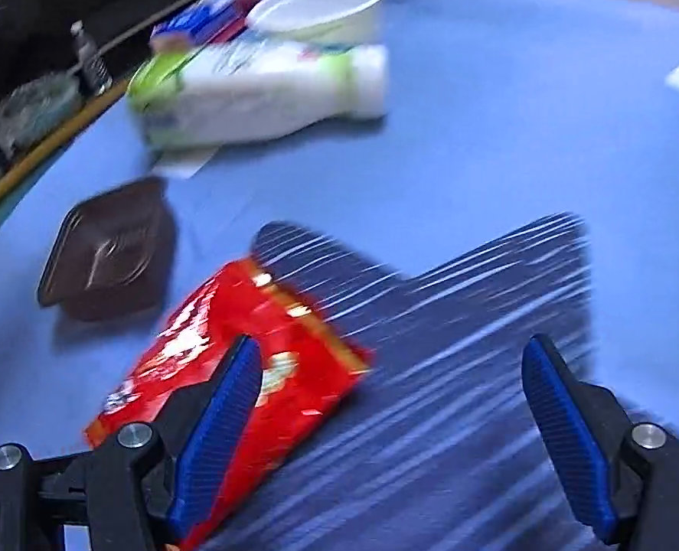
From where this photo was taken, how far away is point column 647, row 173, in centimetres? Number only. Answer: 19.7
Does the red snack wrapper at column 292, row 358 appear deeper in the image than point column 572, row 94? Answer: No.
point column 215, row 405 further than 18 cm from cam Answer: No.
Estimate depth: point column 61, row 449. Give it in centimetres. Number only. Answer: 17.3
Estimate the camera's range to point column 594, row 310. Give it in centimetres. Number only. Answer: 16.3
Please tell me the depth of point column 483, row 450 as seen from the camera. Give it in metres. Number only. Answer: 0.142
